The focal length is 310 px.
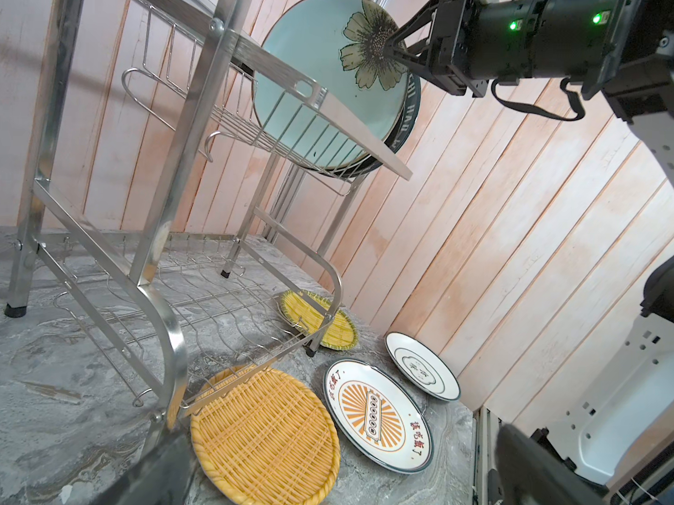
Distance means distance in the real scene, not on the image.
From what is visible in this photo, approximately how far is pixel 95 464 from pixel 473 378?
0.74 meters

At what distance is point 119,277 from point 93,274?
0.871 feet

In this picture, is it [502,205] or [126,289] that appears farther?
[502,205]

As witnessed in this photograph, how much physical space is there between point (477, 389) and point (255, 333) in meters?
0.57

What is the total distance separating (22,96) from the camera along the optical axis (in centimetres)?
41.3

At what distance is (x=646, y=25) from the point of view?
0.782 ft

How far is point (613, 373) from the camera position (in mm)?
365

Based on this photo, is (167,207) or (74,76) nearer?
(167,207)

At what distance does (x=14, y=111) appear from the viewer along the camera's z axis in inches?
16.21

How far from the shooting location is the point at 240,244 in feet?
1.96

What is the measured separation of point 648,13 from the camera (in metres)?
0.24

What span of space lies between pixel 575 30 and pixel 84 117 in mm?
605

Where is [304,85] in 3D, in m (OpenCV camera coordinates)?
(-0.019, -0.091, 0.186)

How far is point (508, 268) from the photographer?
714mm

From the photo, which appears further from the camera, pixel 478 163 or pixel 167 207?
pixel 478 163

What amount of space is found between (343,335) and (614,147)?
0.66 meters

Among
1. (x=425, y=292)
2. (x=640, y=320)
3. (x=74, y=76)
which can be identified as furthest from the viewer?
(x=425, y=292)

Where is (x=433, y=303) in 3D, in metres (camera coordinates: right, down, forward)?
(0.248, 0.126, 0.786)

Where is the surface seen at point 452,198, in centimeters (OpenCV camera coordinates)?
(28.5, -12.1, 76.4)

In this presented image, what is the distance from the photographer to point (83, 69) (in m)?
0.45

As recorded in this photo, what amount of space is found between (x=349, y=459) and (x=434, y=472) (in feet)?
0.51

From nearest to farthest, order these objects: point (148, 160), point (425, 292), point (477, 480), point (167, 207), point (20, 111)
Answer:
point (167, 207) → point (20, 111) → point (477, 480) → point (148, 160) → point (425, 292)

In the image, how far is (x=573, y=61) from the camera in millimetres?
250
